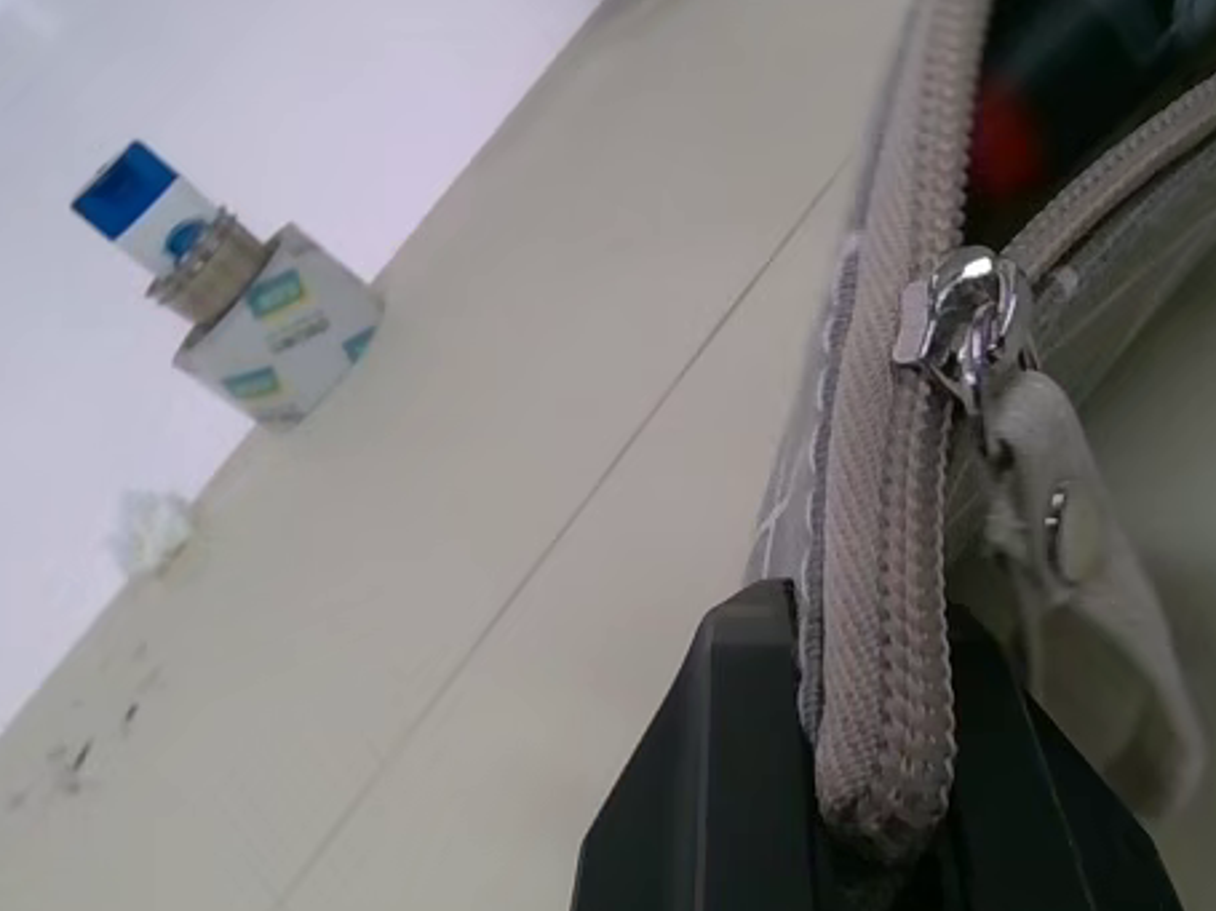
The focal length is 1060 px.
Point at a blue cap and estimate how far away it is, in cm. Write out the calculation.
Location: (129, 185)
Opposite edges: (94, 224), (156, 155)
Apparent size = √((156 − 94)² + (224 − 155)²) = 93 px
Real size ≈ 4.2 cm
Depth = focal length × real size ÷ apparent size = 1060 × 4.2 ÷ 93 = 47.9 cm
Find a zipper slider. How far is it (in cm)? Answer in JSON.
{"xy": [968, 311], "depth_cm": 7.4}
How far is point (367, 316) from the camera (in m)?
0.539
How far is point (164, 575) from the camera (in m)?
0.537
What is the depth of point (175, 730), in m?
0.411
